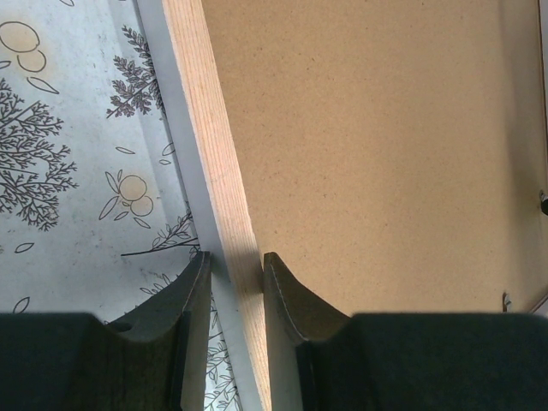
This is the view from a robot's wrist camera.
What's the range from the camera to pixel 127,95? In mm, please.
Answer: 132 millimetres
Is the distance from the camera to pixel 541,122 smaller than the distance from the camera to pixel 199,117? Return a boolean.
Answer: false
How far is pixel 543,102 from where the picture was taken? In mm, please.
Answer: 335 millimetres
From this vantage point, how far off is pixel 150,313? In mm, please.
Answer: 80 millimetres
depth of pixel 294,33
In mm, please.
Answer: 173 millimetres
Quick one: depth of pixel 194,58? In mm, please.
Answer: 135 millimetres
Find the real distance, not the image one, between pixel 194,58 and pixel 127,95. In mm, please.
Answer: 28 millimetres
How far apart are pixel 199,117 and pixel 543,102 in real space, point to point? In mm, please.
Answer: 331 millimetres
